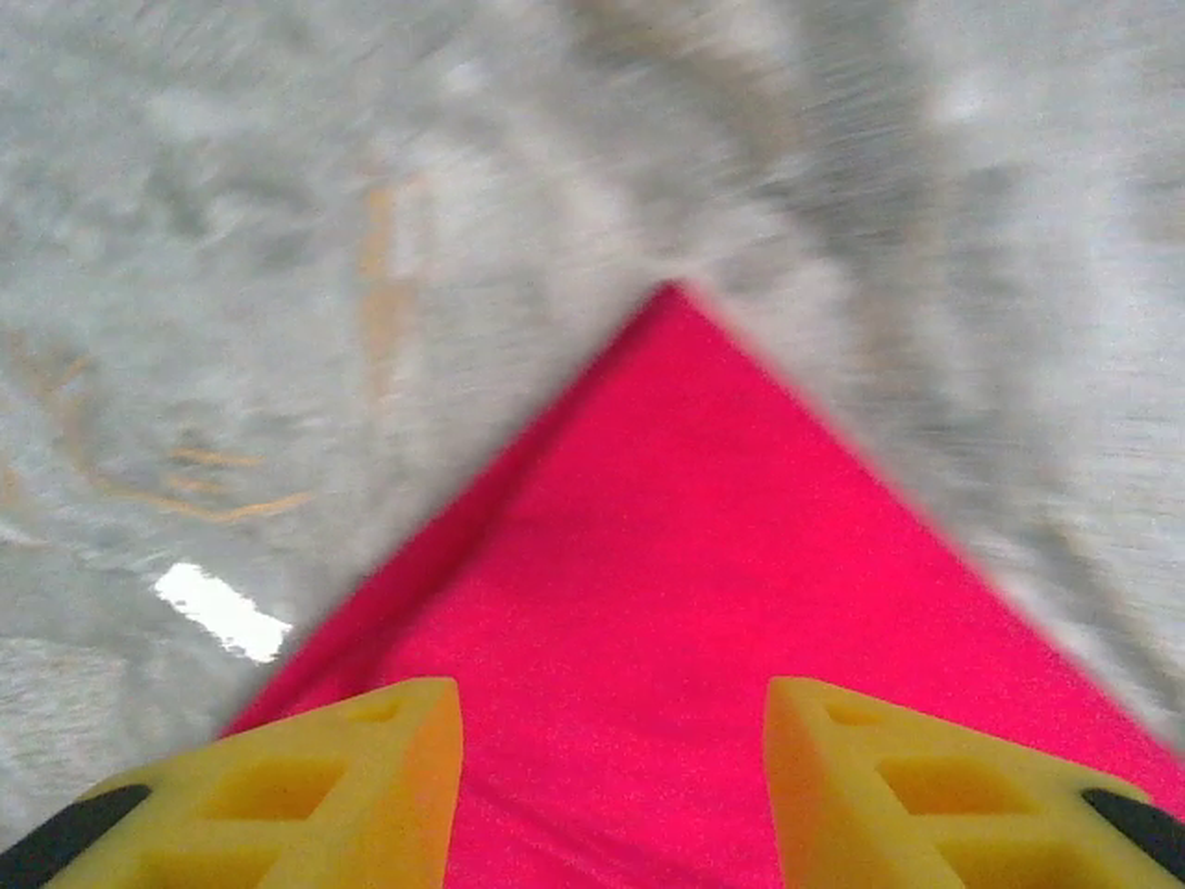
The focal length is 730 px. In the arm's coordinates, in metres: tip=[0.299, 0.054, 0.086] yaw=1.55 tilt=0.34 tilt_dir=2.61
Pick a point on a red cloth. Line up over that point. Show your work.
Red cloth: pixel (676, 545)
Going straight down, the gripper lands at: (557, 554)
Gap right in the image ≈ 0.028 m
Gap up in the image ≈ 0.001 m
Image right, in the arm's axes = (cos(yaw), sin(yaw)) = (cos(1.55), sin(1.55)) = (0.021, 1.000)
Image up, in the arm's axes = (-sin(yaw), cos(yaw)) = (-1.000, 0.021)
Move = gap right × image right + gap up × image up = 0.028 × (0.021, 1.000) + 0.001 × (-1.000, 0.021) = (0.000, 0.028) m
New position = tip + move = (0.299, 0.054) + (0.000, 0.028) = (0.299, 0.082) m
Length of the move = √(0.000² + 0.028²) = 0.028 m
Lined up before the move (within 0.02 m)? 0.028 ≥ 0.02, so no
